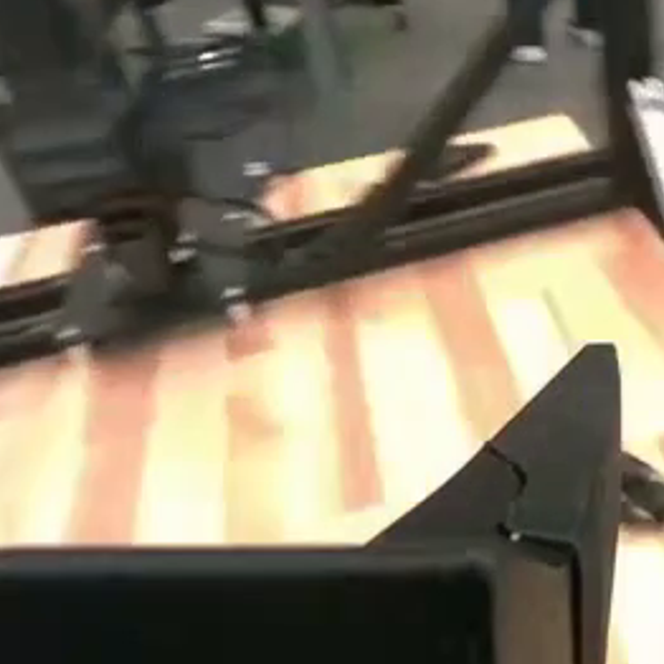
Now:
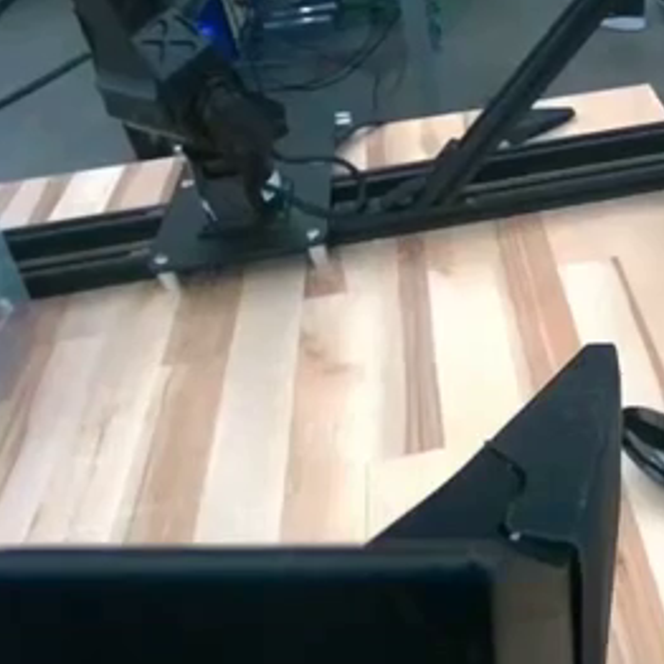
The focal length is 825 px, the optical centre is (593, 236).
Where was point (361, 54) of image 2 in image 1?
[267, 99]
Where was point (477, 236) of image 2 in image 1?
[403, 281]
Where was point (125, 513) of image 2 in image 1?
hidden
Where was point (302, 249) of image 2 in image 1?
[220, 309]
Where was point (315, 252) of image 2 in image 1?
[236, 310]
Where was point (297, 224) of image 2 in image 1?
[214, 282]
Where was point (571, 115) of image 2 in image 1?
[488, 149]
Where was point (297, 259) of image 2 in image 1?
[216, 320]
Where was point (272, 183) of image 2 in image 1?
[183, 242]
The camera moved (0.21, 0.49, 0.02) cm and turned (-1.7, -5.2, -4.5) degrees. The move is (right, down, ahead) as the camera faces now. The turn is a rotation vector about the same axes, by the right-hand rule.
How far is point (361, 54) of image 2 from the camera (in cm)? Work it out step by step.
In image 1: (267, 99)
Lens distortion: small
Corrected for the turn = (267, 99) rotated by (1.7, 5.2, 4.5) degrees = (361, 57)
Shift in y = 57 − 54 = 3 px, too small to triangulate
Depth ≈ 235.8 cm
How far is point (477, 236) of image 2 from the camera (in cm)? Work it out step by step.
In image 1: (403, 281)
Lens distortion: small
Corrected for the turn = (403, 281) rotated by (1.7, 5.2, 4.5) degrees = (479, 244)
Shift in y = 244 − 236 = 8 px, too small to triangulate
Depth ≈ 61.9 cm
